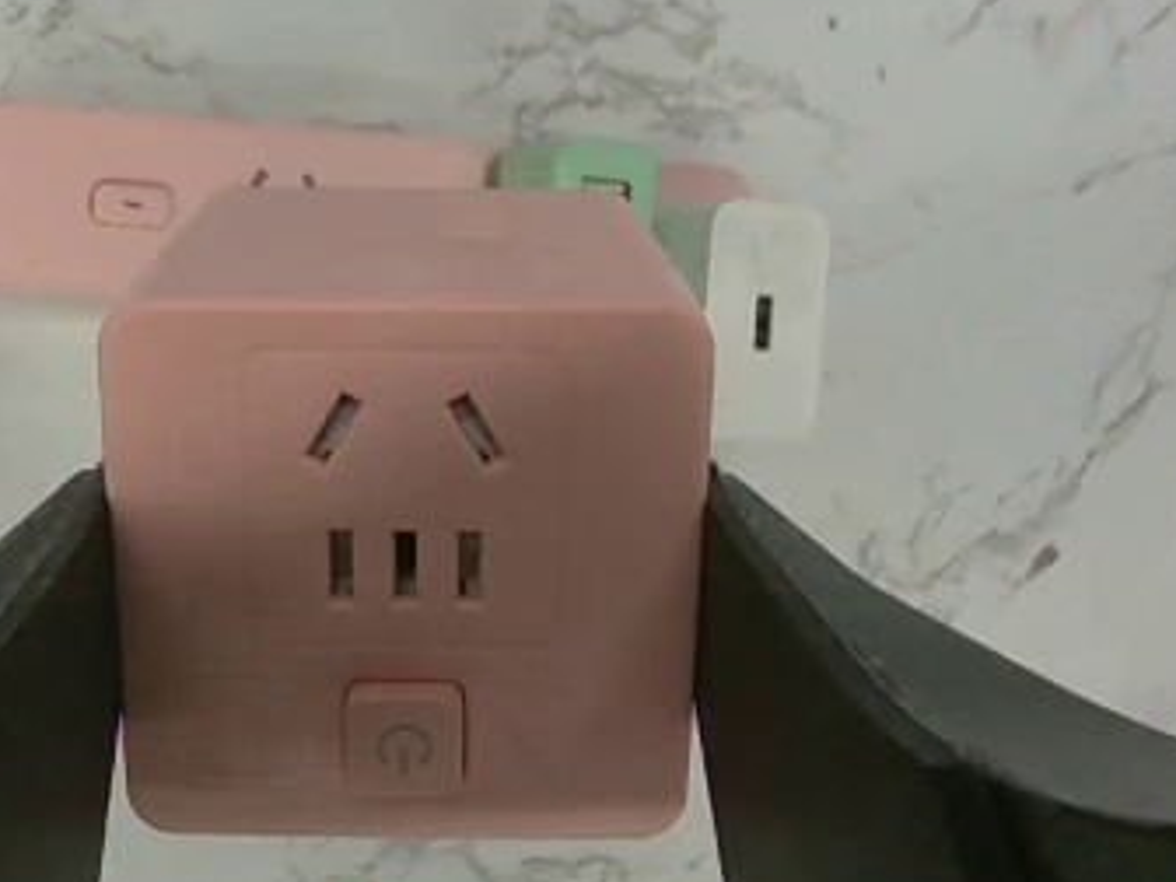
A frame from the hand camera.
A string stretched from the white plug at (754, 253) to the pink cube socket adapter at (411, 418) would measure nineteen centimetres.
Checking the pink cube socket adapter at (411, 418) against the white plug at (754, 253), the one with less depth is the pink cube socket adapter.
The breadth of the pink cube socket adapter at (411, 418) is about six centimetres.
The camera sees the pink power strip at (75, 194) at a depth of thirty-one centimetres.
